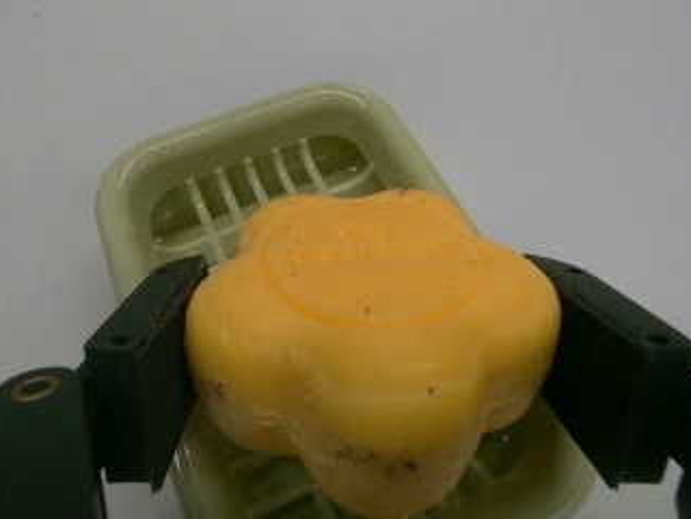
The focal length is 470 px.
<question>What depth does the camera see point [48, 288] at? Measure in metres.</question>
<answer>0.14 metres.</answer>
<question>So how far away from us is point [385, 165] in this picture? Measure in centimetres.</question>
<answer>The depth is 13 centimetres.</answer>
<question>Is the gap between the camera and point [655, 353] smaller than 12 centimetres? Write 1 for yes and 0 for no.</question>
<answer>1</answer>
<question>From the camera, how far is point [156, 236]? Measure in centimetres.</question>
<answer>The depth is 13 centimetres.</answer>
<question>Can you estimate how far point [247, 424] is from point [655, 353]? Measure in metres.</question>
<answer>roughly 0.06 metres</answer>
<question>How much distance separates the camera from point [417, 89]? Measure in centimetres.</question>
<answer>18 centimetres from the camera.</answer>
